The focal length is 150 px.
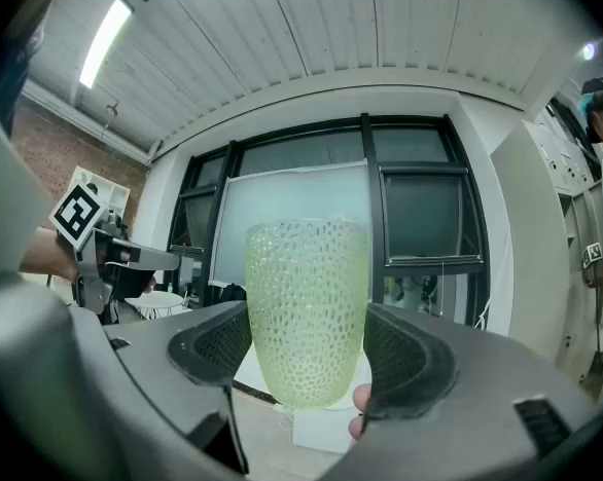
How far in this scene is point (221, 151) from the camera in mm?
1996

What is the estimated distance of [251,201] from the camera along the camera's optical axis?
162.4cm

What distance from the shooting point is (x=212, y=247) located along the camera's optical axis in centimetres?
165.5

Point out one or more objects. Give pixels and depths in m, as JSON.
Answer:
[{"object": "cup", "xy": [306, 321], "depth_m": 0.077}]

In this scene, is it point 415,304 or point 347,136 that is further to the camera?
point 347,136

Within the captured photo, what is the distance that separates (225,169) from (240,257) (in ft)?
3.78

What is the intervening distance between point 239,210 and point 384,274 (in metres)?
1.56

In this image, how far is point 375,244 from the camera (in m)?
1.10

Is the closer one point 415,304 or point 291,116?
point 415,304

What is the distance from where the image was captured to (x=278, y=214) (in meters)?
1.50

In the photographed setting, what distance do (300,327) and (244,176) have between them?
6.430ft

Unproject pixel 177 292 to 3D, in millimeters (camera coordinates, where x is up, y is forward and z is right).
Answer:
(-779, 1891, -1792)

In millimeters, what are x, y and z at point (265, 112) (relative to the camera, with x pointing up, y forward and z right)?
(1422, 1396, -412)

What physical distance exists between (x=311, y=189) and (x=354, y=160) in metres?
0.56

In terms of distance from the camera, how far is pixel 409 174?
113.1cm

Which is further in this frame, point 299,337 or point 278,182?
point 278,182

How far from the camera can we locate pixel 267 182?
159.8 cm

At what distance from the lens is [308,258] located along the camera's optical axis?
0.08 meters
